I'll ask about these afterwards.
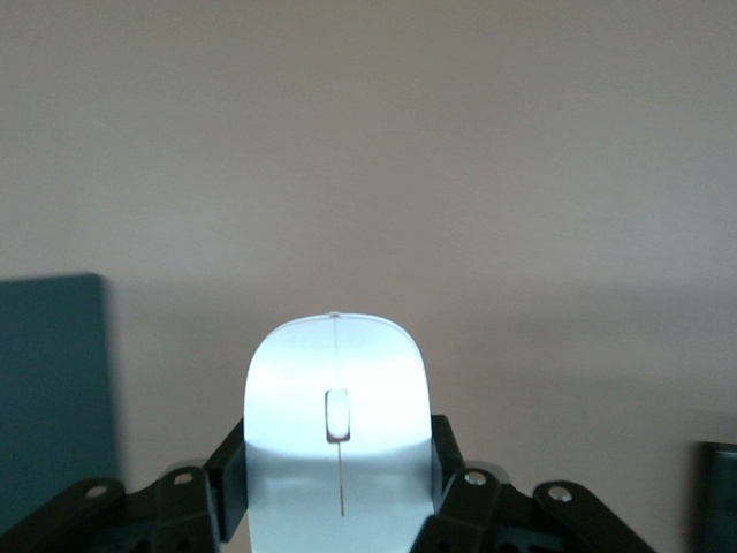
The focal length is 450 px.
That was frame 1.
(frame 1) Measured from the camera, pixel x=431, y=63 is 289mm away.
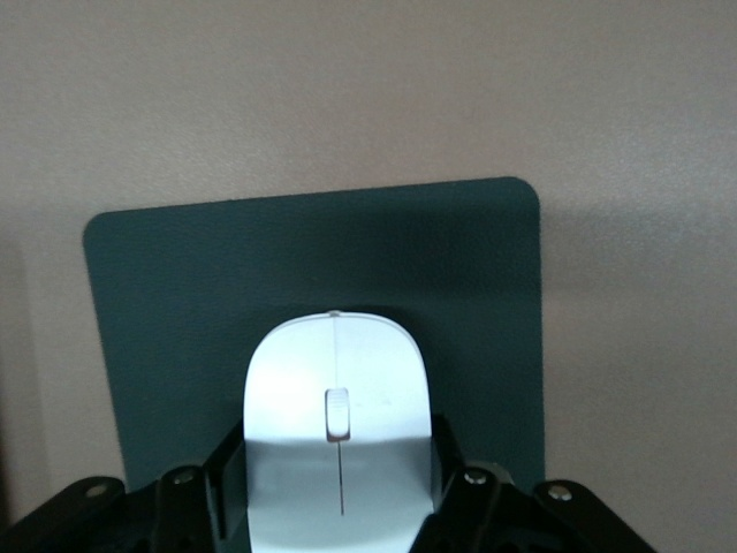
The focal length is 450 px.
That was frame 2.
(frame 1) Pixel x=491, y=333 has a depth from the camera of 291mm.
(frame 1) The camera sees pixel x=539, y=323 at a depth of 289mm.
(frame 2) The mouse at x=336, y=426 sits 142mm from the camera.
